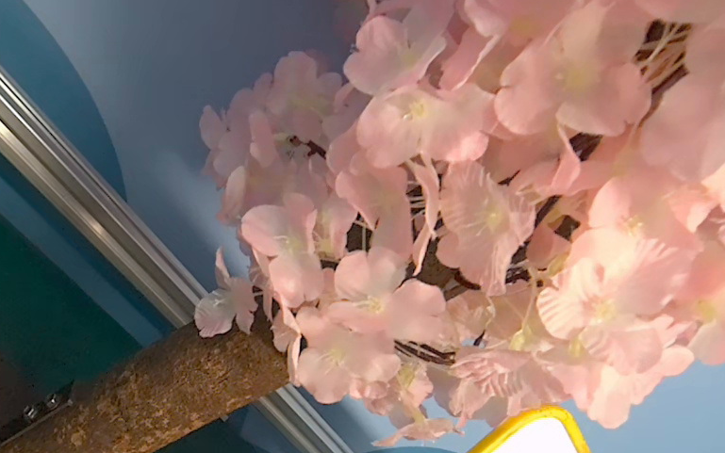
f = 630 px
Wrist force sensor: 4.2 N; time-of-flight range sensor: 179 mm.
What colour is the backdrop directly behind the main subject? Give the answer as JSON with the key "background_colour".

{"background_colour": "blue"}

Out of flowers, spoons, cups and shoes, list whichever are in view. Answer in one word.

Flowers

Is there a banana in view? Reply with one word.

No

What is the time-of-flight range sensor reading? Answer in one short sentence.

The time-of-flight range sensor reads 179 mm.

please estimate depth for the tree at <127, 413>
Answer in metres. Leave out the unit.

0.31

